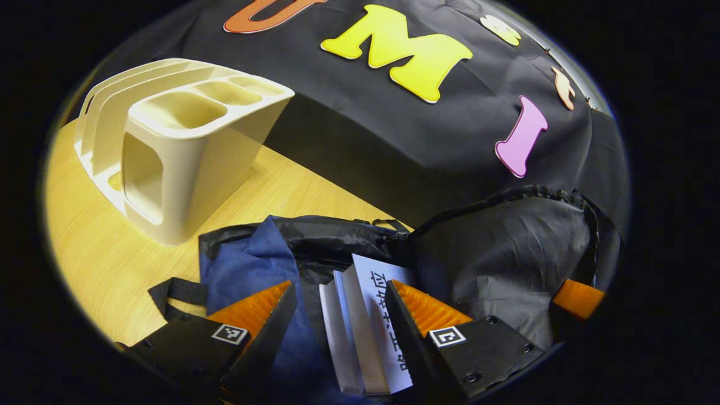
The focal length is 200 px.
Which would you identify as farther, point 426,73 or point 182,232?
point 426,73

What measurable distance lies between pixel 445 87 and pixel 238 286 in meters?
0.60

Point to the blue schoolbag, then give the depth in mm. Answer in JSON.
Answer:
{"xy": [244, 271], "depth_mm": 139}

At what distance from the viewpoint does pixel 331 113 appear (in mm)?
411

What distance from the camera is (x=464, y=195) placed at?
497 millimetres

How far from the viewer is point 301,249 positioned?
0.610 feet

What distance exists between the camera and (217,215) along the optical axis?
0.20 m

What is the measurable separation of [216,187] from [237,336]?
0.586 feet

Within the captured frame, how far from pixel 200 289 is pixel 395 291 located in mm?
161

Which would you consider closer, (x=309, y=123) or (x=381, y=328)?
(x=381, y=328)

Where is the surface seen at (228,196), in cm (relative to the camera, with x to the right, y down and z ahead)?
(-18.7, -1.0, 23.3)

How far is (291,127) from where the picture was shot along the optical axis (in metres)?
0.42

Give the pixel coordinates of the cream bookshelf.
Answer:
(182,142)

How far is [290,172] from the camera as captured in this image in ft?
1.36

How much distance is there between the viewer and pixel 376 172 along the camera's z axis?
493mm

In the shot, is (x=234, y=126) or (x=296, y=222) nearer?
(x=234, y=126)

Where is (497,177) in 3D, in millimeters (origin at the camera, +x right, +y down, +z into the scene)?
(391, -83, 449)

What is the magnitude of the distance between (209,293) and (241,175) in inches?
7.70

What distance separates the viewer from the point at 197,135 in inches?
3.34
